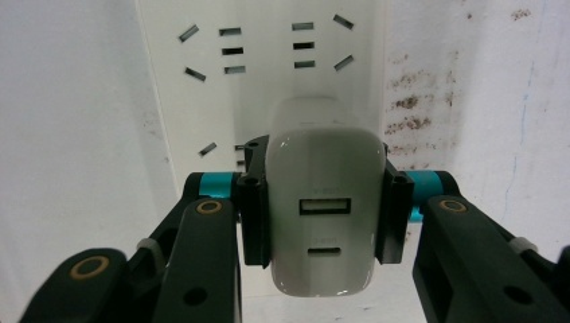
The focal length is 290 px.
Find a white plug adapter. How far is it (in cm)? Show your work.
Pixel: (326, 158)
Edges: (269, 197), (379, 197)
Size in pixels = 379 − 269 = 110 px
Actual size ≈ 3.1 cm
Depth = focal length × actual size ÷ size in pixels = 290 × 3.1 ÷ 110 = 8.2 cm
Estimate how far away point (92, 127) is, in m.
0.137
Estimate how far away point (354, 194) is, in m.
0.082
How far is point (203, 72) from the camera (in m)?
0.104
